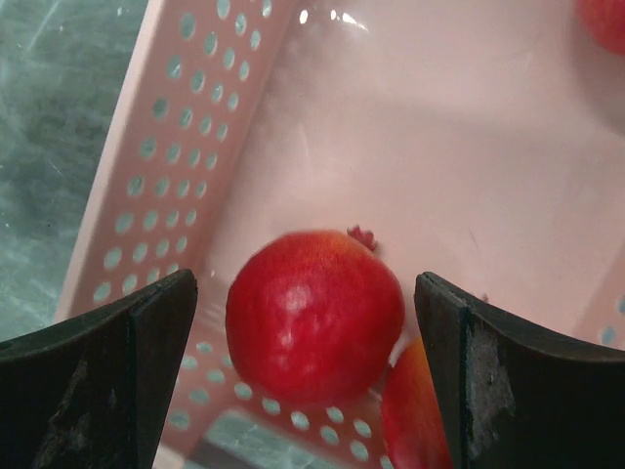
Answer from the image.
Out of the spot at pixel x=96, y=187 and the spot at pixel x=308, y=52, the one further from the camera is the spot at pixel x=308, y=52.
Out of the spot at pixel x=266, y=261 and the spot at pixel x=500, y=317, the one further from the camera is the spot at pixel x=266, y=261.
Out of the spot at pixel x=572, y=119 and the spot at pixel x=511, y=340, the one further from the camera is the spot at pixel x=572, y=119.
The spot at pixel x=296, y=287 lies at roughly 0.133 m from the camera.
